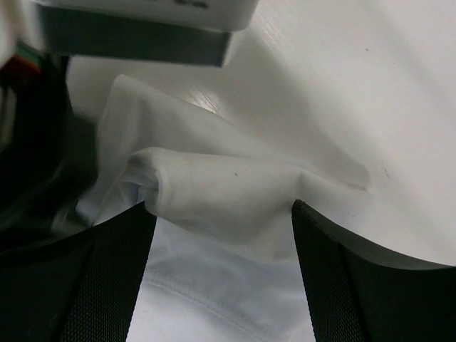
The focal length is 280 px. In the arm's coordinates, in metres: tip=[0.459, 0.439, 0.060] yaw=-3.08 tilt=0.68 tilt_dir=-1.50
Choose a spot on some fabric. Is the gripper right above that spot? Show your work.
Fabric: pixel (221, 192)
Going straight down, the gripper lands at: (223, 204)
Offset right in the image ≈ 0.000 m
Offset up in the image ≈ 0.012 m
Image right, in the arm's axes = (cos(yaw), sin(yaw)) = (cos(-3.08), sin(-3.08)) = (-0.998, -0.062)
Image up, in the arm's axes = (-sin(yaw), cos(yaw)) = (0.062, -0.998)
Move = offset right × image right + offset up × image up = 0.000 × (-0.998, -0.062) + 0.012 × (0.062, -0.998) = (0.001, -0.012) m
Target = tip + move = (0.459, 0.439) + (0.001, -0.012) = (0.460, 0.427) m
Length of the move = √(0.001² + (-0.012)²) = 0.012 m
Lined up (within 0.02 m)? 0.012 < 0.02, so yes
